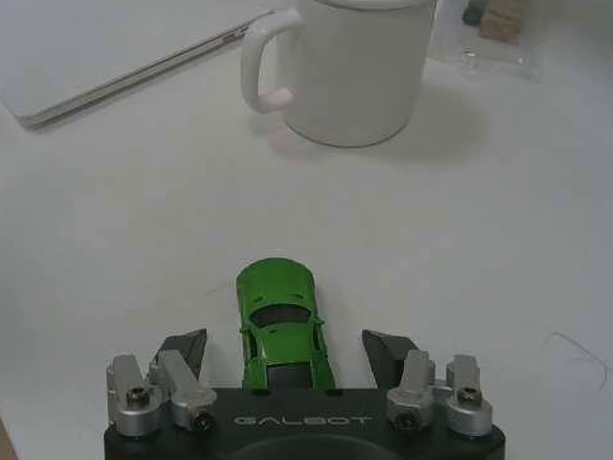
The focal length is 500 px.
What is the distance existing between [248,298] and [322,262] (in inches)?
2.07

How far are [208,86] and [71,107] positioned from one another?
0.094m

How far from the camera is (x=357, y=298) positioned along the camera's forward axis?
253 millimetres

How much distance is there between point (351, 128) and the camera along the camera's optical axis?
1.001 ft

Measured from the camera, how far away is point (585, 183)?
313 mm

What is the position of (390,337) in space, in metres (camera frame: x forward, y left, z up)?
(0.200, -0.033, -0.043)

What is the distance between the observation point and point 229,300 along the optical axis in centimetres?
24.6

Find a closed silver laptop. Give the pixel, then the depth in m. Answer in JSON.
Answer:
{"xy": [85, 6], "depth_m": 0.379}

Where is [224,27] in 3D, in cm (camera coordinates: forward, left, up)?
(37.4, 6.3, 15.5)

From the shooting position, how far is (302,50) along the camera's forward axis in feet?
0.900

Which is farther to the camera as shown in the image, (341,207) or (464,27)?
(464,27)

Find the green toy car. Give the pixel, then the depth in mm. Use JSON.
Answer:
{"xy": [283, 325], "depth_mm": 213}

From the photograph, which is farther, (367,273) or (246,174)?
(246,174)

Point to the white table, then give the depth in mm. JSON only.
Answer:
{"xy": [90, 242], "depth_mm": 261}

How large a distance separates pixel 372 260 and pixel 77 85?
8.98 inches

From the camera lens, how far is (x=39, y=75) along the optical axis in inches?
12.85

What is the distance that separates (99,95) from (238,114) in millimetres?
97

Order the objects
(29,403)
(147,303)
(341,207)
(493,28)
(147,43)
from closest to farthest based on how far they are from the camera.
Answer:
(29,403), (147,303), (341,207), (147,43), (493,28)

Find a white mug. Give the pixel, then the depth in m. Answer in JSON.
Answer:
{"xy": [348, 43], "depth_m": 0.262}

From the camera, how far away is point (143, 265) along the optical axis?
25.5cm

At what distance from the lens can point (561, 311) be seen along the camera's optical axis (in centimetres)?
25.8
